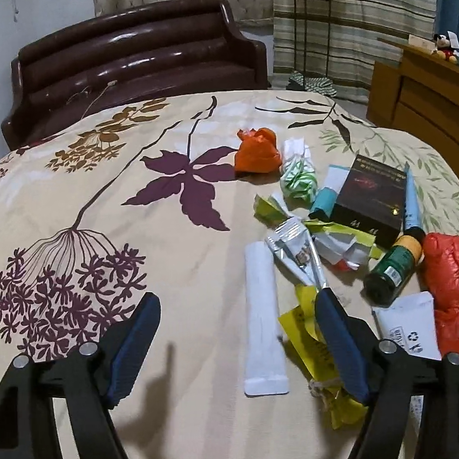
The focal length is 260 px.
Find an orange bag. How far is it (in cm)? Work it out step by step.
Pixel: (258, 153)
Edges: (237, 151), (279, 150)
Apparent size = sqrt((279 - 237)^2 + (151 - 150)^2) = 42 px
Real size: about 3.6 cm
Distance from the camera = focal length * real size / apparent size = 260 * 3.6 / 42 = 22.3 cm
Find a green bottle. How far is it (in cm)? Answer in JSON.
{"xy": [393, 269], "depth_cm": 13.6}
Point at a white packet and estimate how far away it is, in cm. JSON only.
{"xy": [262, 317], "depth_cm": 14.2}
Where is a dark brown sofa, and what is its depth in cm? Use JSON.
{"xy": [136, 61], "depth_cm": 155.4}
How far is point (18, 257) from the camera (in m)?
0.178
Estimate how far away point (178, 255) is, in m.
0.179
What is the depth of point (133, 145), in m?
0.300
